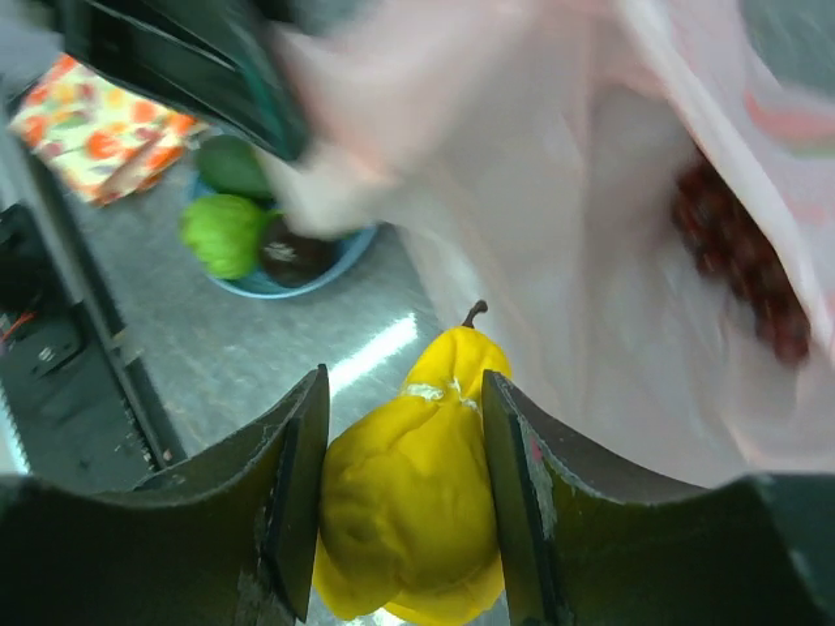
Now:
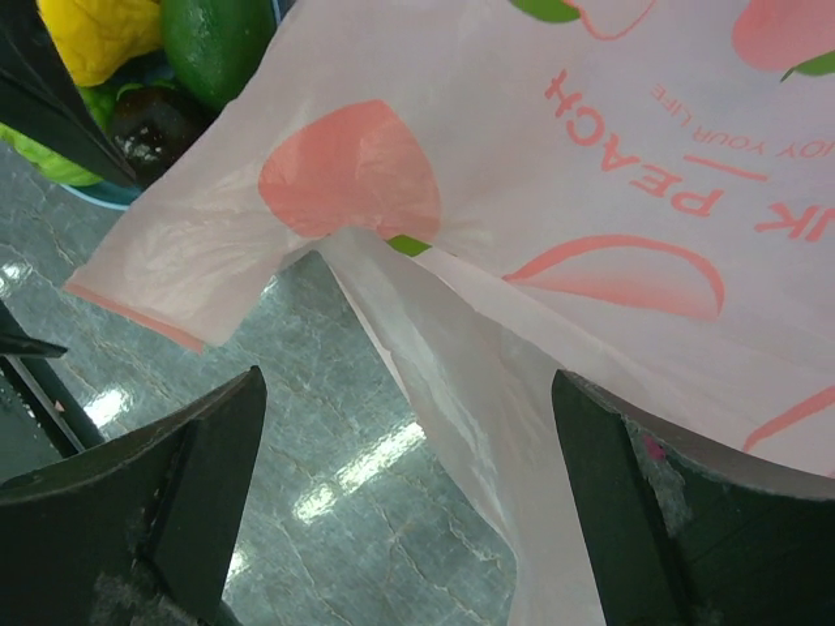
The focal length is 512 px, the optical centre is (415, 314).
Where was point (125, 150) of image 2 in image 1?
[266, 254]
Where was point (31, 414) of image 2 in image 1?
[147, 458]
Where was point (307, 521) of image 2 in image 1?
hidden
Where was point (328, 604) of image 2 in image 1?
out of view
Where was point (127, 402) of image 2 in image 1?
hidden
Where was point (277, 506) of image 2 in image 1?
hidden
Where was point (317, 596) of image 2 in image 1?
out of view
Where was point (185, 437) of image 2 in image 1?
on the gripper
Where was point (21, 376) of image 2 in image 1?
[144, 426]
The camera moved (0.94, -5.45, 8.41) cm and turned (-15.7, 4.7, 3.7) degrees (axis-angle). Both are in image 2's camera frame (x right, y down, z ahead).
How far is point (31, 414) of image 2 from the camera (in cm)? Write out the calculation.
In image 1: (147, 458)
Lens distortion: small
With the camera's turn undone = (147, 458) rotated by (15.7, -4.7, -3.7) degrees = (110, 335)
Shift in x = 110 − 31 = 79 px
Pixels from centre = 110 − 415 = -305 px
Depth = (focal length × move right − pixels from centre × move ahead) ÷ shift = (512 × 0.94 − (-305) × 8.41) ÷ 79 = (481.28 − (-2565.05)) ÷ 79 = 3046.33 ÷ 79 = 38.6 cm
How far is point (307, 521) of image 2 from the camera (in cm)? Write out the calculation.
In image 1: hidden, so can't triangulate
Estimated depth ≈ 36.2 cm
